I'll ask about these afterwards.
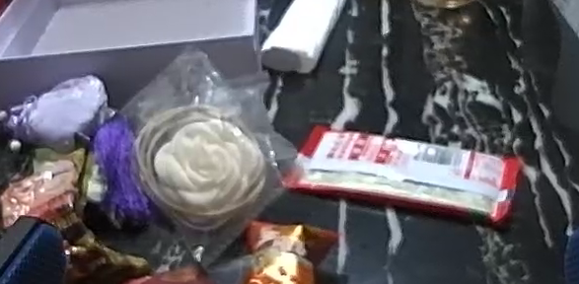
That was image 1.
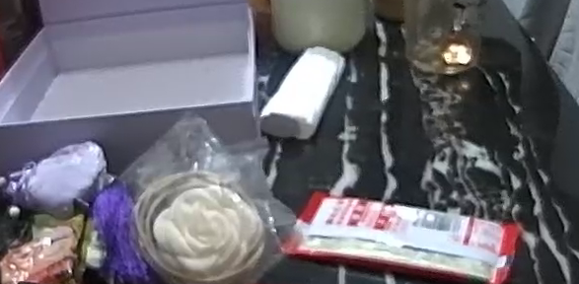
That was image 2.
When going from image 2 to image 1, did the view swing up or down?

down

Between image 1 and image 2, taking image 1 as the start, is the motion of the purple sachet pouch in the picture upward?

no

